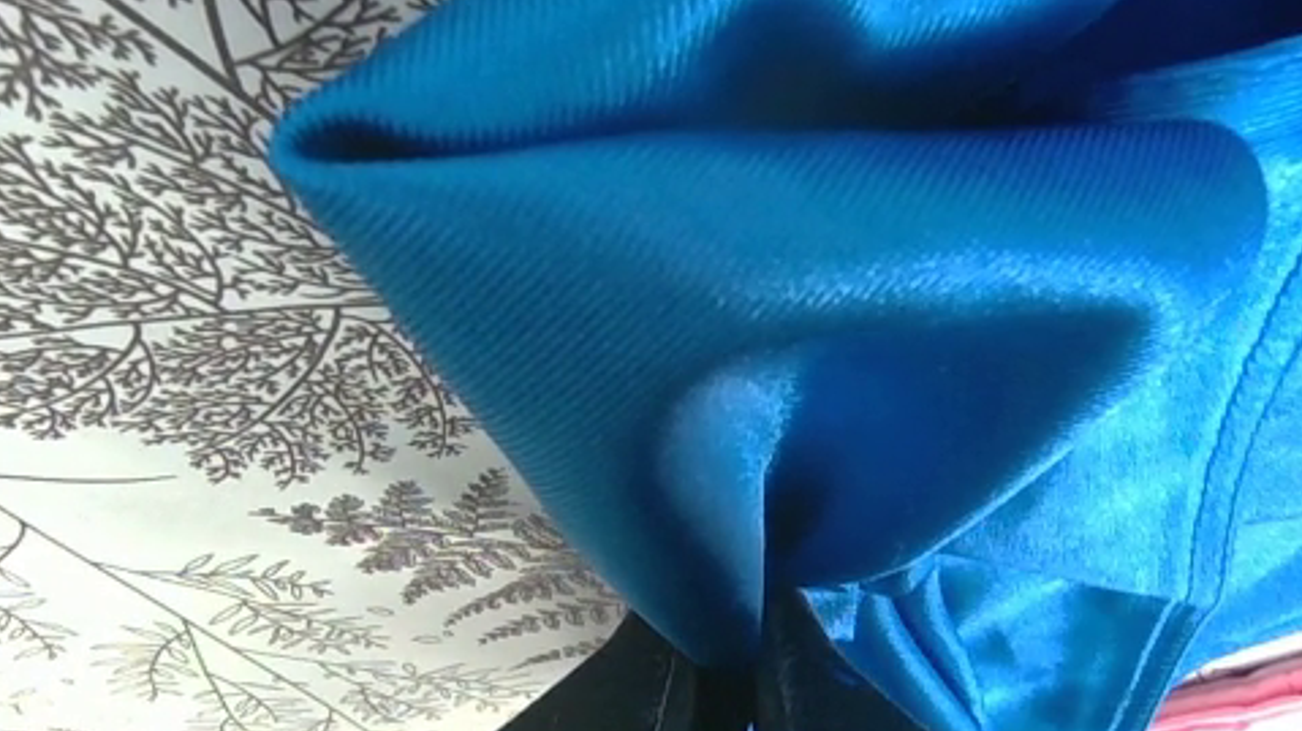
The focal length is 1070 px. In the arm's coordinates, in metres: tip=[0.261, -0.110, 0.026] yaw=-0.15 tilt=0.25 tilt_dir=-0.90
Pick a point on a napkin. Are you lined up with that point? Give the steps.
Napkin: at (977, 305)
Where the gripper would land: (711, 498)
Error right in the picture ≈ 0.020 m
Error up in the picture ≈ 0.069 m
Picture right, in the arm's axes = (cos(yaw), sin(yaw)) = (cos(-0.15), sin(-0.15)) = (0.989, -0.149)
Picture up, in the arm's axes = (-sin(yaw), cos(yaw)) = (0.149, 0.989)
Move = error right × picture right + error up × picture up = 0.020 × (0.989, -0.149) + 0.069 × (0.149, 0.989) = (0.030, 0.065) m
Target = tip + move = (0.261, -0.110) + (0.030, 0.065) = (0.291, -0.045) m
Distance to move = √(0.030² + 0.065²) = 0.072 m
Lined up (within 0.02 m)? 0.072 ≥ 0.02, so no
